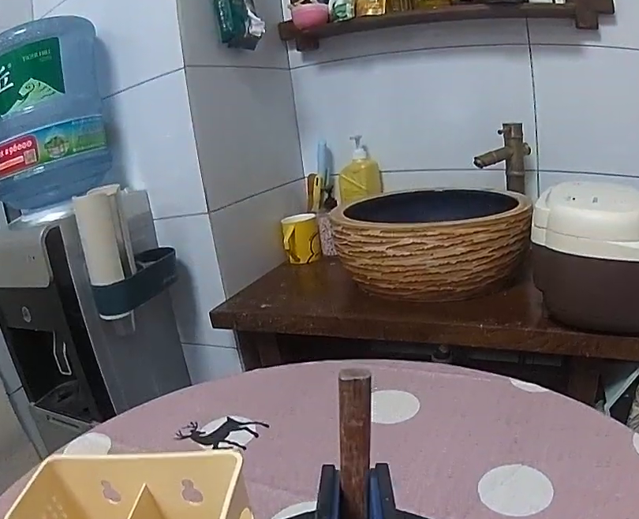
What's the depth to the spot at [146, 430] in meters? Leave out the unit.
0.560

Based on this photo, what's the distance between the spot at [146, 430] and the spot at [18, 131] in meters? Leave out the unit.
0.642

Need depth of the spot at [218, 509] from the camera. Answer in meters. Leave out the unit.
0.263

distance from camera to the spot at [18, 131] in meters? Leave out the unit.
0.790

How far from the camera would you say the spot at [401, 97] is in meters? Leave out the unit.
1.120

